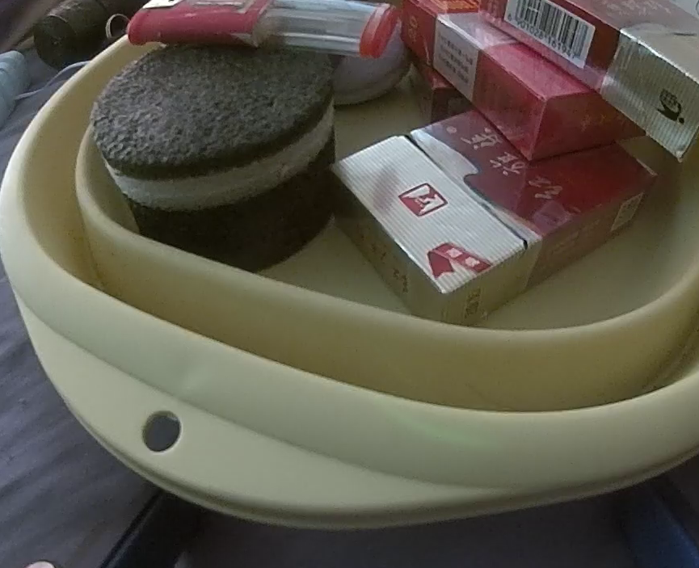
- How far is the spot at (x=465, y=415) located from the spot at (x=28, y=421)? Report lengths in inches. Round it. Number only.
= 5
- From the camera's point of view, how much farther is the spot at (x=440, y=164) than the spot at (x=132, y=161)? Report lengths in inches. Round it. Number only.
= 1
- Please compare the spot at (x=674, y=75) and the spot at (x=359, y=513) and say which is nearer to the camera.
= spot at (x=359, y=513)
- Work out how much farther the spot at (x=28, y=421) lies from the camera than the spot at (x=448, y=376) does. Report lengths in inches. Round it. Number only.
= 1
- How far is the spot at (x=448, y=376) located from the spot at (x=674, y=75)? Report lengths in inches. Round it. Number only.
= 3
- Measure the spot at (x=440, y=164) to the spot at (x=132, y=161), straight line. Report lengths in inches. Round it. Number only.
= 3
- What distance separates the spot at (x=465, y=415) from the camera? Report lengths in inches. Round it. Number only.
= 3
